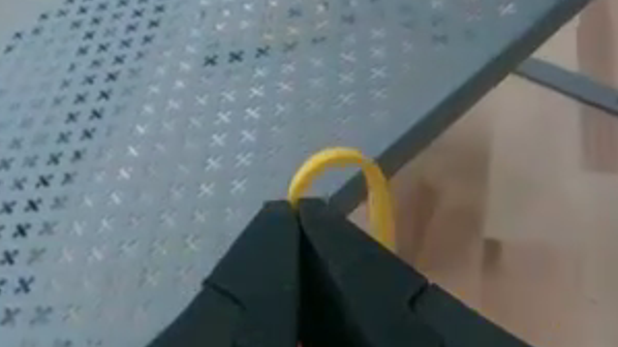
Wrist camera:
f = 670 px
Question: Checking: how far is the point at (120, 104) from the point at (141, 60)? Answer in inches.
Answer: 1.0 inches

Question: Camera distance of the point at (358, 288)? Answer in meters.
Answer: 0.077 meters

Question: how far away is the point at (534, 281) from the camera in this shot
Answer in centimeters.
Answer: 32.1 centimeters

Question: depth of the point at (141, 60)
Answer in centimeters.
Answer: 27.0 centimeters

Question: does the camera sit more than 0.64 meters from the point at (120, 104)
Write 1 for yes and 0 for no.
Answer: 0

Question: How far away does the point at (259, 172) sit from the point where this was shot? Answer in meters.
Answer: 0.217 meters

